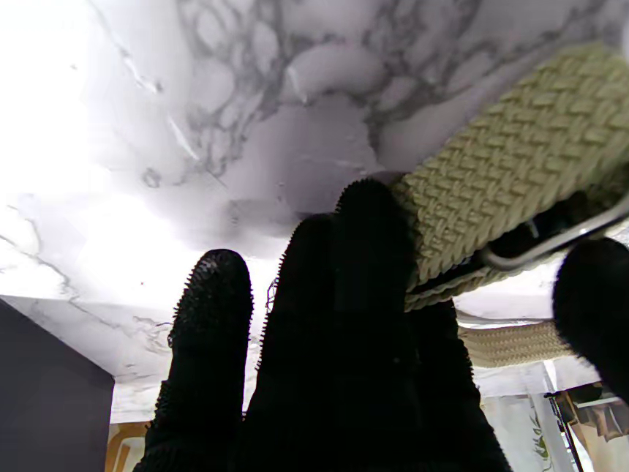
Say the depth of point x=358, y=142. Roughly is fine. That's 11 cm.
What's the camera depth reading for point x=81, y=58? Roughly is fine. Close to 8 cm.
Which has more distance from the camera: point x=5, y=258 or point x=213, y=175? I think point x=5, y=258.
